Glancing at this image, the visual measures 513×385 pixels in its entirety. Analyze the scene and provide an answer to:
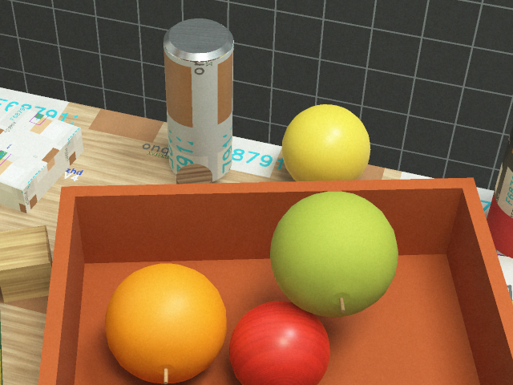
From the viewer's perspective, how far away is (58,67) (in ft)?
4.233

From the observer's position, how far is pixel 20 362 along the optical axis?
27.15 inches

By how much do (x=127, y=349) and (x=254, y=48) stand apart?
619 mm

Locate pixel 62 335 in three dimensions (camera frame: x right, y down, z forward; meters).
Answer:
(-0.122, 0.090, 0.618)

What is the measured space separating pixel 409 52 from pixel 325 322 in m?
0.495

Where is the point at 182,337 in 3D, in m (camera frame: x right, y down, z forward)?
(-0.047, 0.092, 0.623)

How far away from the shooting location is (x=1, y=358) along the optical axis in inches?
27.00

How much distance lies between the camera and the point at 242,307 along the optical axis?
28.48 inches

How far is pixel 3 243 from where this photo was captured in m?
0.718

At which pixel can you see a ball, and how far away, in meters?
(325, 145), 0.767 meters

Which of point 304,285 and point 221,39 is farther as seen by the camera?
point 221,39

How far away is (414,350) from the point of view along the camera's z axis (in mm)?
700

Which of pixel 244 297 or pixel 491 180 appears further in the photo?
pixel 491 180

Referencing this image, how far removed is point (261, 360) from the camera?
62.5 centimetres

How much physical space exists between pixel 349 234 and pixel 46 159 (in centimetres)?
30.1

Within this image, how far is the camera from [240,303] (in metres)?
0.726

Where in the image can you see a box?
(34, 155)

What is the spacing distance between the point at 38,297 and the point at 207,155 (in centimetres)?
17.5

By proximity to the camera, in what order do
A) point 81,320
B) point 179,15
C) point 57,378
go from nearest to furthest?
1. point 57,378
2. point 81,320
3. point 179,15
